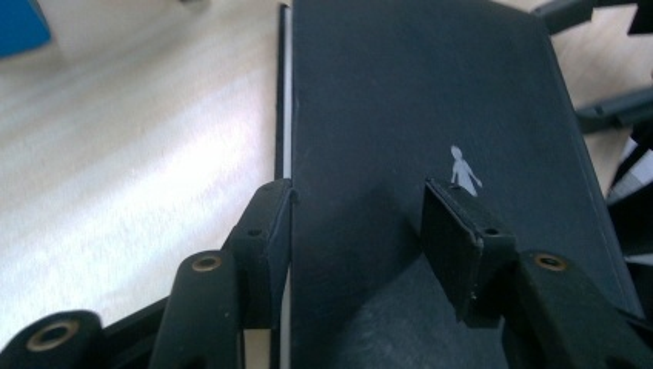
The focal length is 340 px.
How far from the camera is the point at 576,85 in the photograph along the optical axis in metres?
0.237

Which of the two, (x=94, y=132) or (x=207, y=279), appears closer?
(x=207, y=279)

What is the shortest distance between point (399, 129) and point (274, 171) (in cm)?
5.5

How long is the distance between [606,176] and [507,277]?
0.196 metres

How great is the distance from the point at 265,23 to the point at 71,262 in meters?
0.134

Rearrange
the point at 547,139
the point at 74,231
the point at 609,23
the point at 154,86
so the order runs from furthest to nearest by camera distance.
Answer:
1. the point at 609,23
2. the point at 547,139
3. the point at 154,86
4. the point at 74,231

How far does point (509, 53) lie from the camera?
0.177 metres

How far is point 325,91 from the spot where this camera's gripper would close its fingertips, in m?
0.050

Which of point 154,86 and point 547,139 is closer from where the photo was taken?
point 154,86

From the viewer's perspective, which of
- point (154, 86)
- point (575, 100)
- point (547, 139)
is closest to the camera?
point (154, 86)

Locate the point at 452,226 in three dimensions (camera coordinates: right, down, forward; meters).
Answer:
(0.031, 0.010, 0.082)

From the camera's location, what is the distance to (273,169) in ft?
0.468

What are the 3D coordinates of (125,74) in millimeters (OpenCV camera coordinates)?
(-82, -45, 135)

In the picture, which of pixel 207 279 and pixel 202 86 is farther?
pixel 202 86

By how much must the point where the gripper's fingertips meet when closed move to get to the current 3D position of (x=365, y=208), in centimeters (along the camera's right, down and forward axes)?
(0.4, 0.1, 0.0)

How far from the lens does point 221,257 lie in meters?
0.068

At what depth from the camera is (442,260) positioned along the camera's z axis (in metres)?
0.088

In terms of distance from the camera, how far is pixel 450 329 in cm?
10.2

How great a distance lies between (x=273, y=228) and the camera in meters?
0.076

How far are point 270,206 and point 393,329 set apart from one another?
52 millimetres

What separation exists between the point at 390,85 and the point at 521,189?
0.236ft

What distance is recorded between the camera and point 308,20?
0.494 ft

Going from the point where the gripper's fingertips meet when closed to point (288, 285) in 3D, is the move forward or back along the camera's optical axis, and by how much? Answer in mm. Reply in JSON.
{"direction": "back", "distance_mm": 19}

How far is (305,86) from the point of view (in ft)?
0.432

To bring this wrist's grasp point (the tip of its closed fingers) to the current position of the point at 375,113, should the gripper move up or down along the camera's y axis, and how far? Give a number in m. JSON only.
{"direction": "up", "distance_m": 0.037}

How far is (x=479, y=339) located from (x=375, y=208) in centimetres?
5.2

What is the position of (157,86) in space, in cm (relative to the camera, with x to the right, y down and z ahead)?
(-7.0, -4.1, 13.8)
